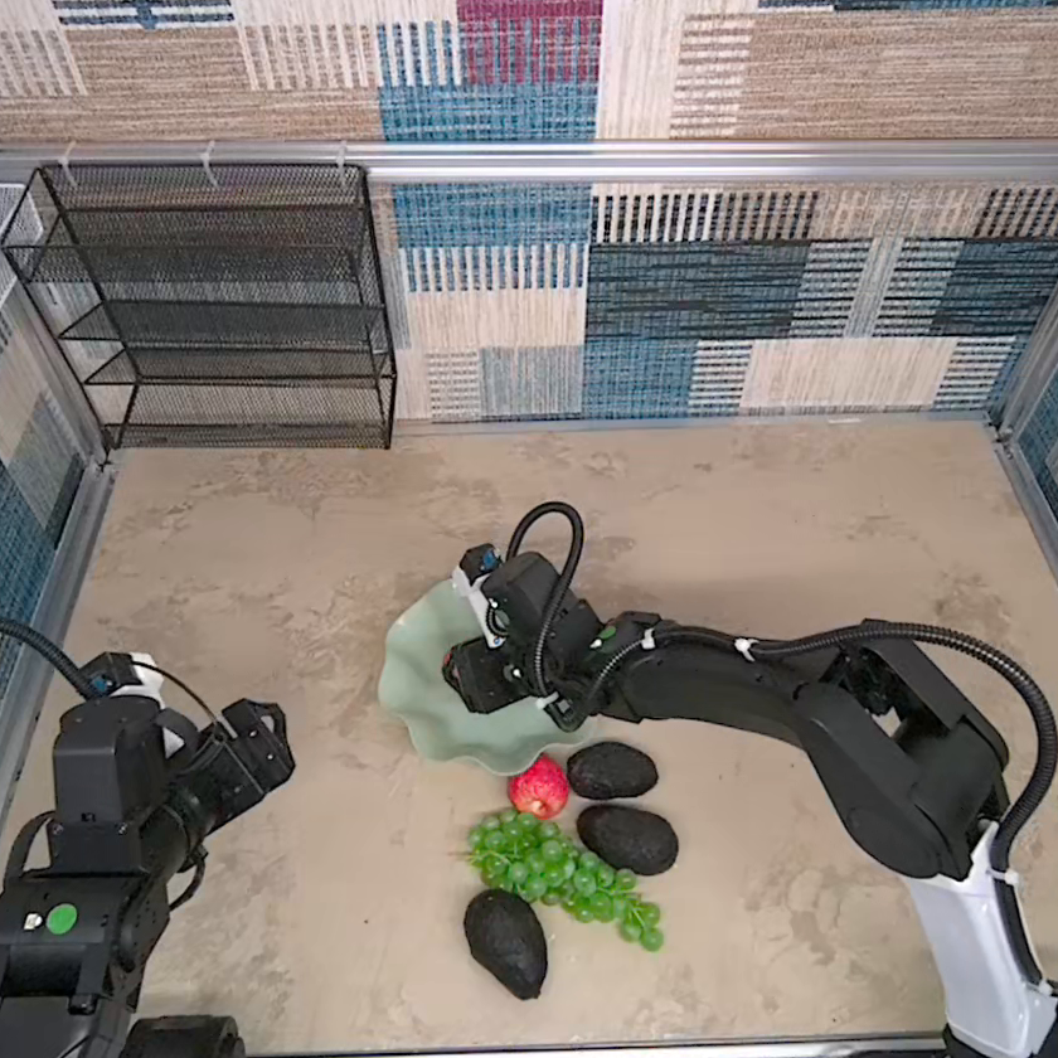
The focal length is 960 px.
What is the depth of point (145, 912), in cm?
52.8
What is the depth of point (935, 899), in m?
0.593
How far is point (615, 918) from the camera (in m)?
0.832
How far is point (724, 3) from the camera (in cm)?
86.8
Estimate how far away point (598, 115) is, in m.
0.956
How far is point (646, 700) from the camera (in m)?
0.706
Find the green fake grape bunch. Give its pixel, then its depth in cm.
(514, 849), 86.0 cm
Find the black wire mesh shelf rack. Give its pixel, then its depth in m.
(212, 304), 1.127 m
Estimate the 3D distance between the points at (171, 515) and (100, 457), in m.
0.178
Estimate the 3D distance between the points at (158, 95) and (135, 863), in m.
0.724
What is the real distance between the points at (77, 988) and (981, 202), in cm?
108.8
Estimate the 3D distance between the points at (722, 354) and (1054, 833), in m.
0.640
